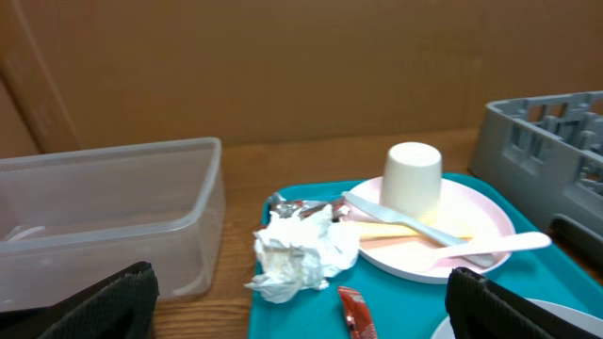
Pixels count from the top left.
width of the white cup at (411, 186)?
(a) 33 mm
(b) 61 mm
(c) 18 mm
b
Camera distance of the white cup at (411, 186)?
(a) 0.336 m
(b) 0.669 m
a
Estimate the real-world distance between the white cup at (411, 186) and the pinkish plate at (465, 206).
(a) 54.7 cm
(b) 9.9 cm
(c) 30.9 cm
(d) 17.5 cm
b
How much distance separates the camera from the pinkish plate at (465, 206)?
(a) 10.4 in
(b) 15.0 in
b
